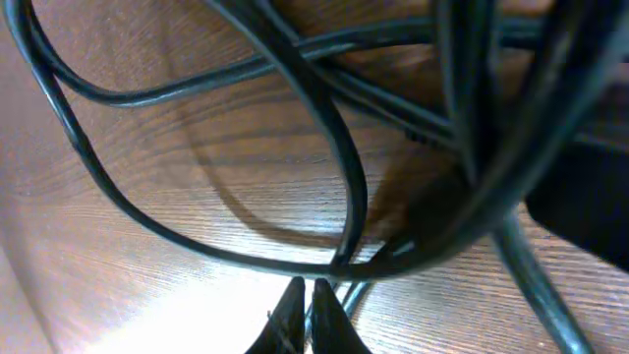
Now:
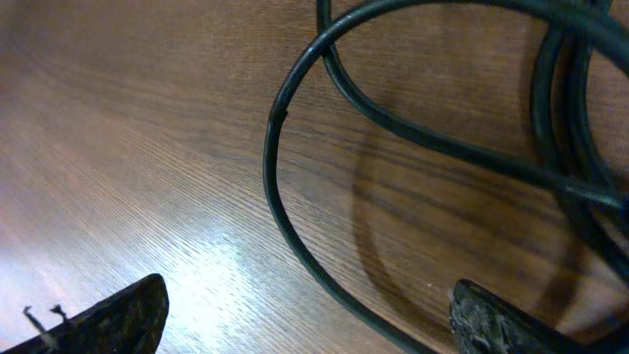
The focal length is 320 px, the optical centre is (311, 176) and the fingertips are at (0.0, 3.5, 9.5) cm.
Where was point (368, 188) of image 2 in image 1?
[203, 153]
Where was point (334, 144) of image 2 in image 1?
[165, 132]
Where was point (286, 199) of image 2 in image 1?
[169, 196]
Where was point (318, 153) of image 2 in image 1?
[163, 147]
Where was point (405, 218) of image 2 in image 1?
[231, 162]
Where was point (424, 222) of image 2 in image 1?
[241, 157]
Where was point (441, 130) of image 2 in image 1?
[206, 69]
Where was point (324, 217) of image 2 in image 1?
[196, 195]
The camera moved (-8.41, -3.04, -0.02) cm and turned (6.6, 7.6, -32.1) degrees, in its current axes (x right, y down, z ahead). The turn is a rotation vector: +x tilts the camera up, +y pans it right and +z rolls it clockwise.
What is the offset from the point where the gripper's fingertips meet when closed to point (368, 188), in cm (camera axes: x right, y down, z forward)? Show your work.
In image 1: (203, 153)
Lens distortion: small
With the camera's turn undone = (203, 153) rotated by (-6.6, -7.6, 32.1) degrees = (177, 120)
Disparity in x = 177 - 368 = -191 px
Pixels from centre = 177 - 311 = -134 px
Depth = (focal length * move right - pixels from centre * move ahead) / disparity = (320 * (-8.41) - (-134) * (-0.02)) / (-191) = (-2691.2 - 2.68) / (-191) = -2693.88 / (-191) = 14.1 cm
Right of the camera = (x - centre x) * depth / focal length = (368 - 311) * 14.1 / 320 = 2.5 cm
Down from the camera = (y - centre y) * depth / focal length = (188 - 176) * 14.1 / 320 = 0.5 cm
Offset = (right, down, depth) - fingertips = (2.5, 0.5, 14.1) - (0.0, 3.5, 9.5) = (2.5, -3.0, 4.6) cm
Between the fingers? no
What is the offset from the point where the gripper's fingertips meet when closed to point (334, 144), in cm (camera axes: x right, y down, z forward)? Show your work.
In image 1: (165, 132)
Lens distortion: small
With the camera's turn undone = (165, 132) rotated by (-6.6, -7.6, 32.1) degrees = (155, 80)
Disparity in x = 155 - 334 = -179 px
Pixels from centre = 155 - 311 = -156 px
Depth = (focal length * move right - pixels from centre * move ahead) / disparity = (320 * (-8.41) - (-156) * (-0.02)) / (-179) = (-2691.2 - 3.12) / (-179) = -2694.32 / (-179) = 15.1 cm
Right of the camera = (x - centre x) * depth / focal length = (334 - 311) * 15.1 / 320 = 1.1 cm
Down from the camera = (y - centre y) * depth / focal length = (144 - 176) * 15.1 / 320 = -1.5 cm
Offset = (right, down, depth) - fingertips = (1.1, -1.5, 15.1) - (0.0, 3.5, 9.5) = (1.1, -5.0, 5.6) cm
Between the fingers? no
